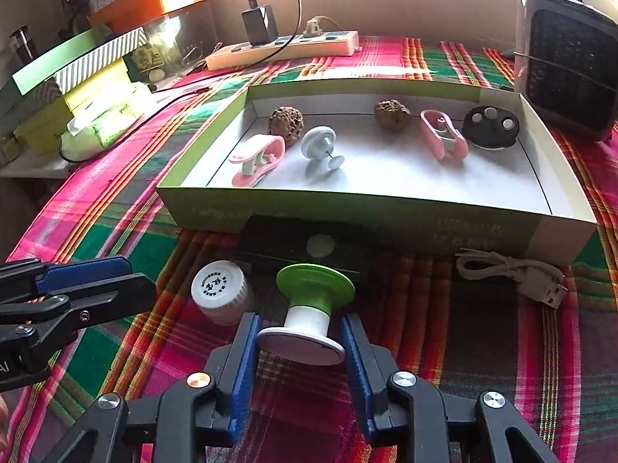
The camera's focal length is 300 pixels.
Let's figure out how wide the pink clip @ (259,154) is.
2.6 centimetres
I need the actual distance from the pink clip @ (259,154) to the orange tray @ (130,13), not the on-screen one.
53.0 centimetres
